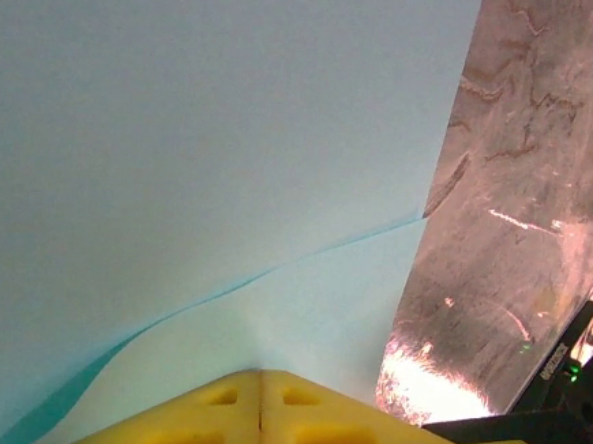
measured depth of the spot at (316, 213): 0.091 m
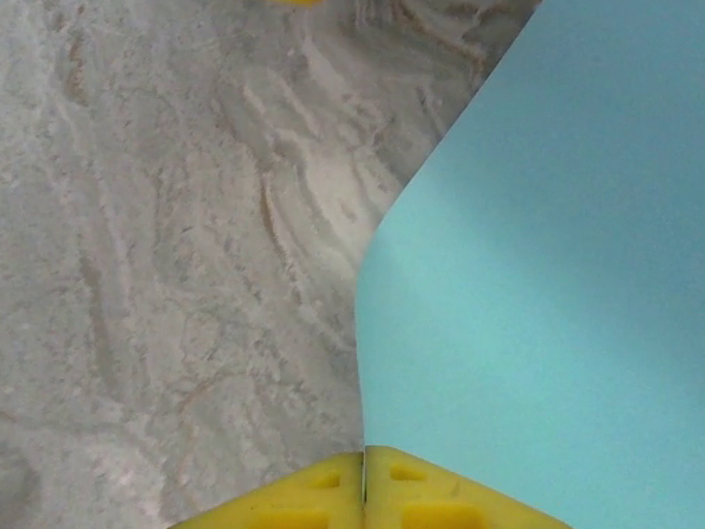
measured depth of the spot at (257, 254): 0.156 m
